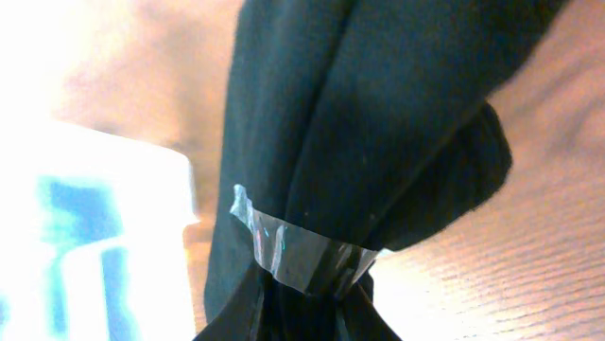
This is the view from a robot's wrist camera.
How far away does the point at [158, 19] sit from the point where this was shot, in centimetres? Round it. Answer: about 31 cm
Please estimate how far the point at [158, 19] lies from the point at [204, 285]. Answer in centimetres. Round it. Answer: about 27 cm
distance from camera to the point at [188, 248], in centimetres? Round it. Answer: about 28 cm
